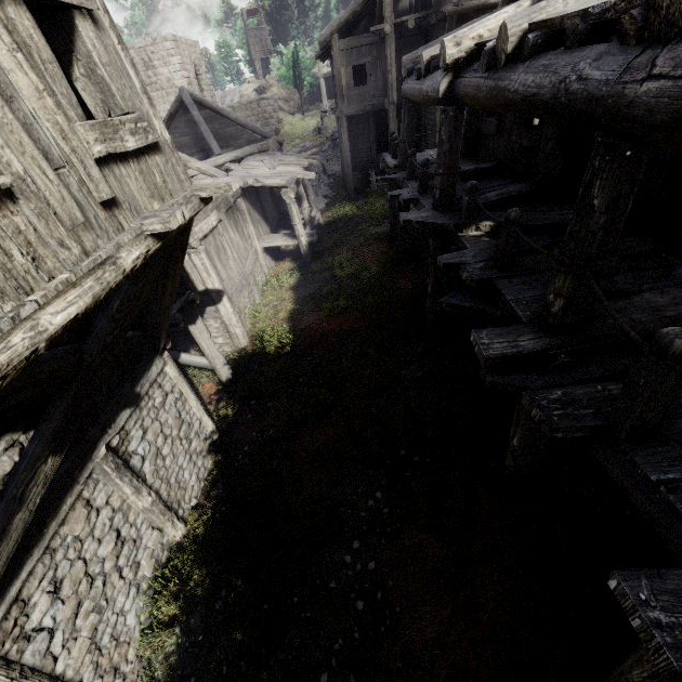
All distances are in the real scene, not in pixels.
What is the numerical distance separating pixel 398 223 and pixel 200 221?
6576mm

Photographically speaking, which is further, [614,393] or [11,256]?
[614,393]

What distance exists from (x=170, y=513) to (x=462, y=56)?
31.0 ft

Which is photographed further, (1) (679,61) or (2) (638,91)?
(2) (638,91)

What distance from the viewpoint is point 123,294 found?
4395 millimetres

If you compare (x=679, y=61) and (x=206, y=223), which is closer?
(x=679, y=61)

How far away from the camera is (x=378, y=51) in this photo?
1759 centimetres

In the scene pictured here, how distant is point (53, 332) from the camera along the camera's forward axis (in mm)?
2585

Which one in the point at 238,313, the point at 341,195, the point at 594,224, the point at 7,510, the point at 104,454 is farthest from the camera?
the point at 341,195

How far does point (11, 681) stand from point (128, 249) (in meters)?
4.84

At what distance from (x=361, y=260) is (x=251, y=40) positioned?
6201 cm

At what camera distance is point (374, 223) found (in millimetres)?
17122

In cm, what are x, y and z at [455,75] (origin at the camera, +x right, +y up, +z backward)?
(193, 448, -584)

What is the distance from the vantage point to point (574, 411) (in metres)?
2.99

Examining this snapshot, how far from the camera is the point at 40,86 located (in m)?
2.89

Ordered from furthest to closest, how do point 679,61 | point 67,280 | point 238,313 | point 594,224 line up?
point 238,313 > point 594,224 > point 67,280 > point 679,61

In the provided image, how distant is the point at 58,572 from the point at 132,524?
1.31 metres

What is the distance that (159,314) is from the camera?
20.6ft

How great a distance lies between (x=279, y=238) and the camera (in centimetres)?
1614

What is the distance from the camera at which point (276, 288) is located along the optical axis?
611 inches

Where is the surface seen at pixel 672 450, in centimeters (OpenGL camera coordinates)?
(245, -81, -255)

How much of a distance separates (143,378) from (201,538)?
323cm

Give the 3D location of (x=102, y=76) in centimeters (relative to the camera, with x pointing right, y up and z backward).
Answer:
(-258, 285, -375)
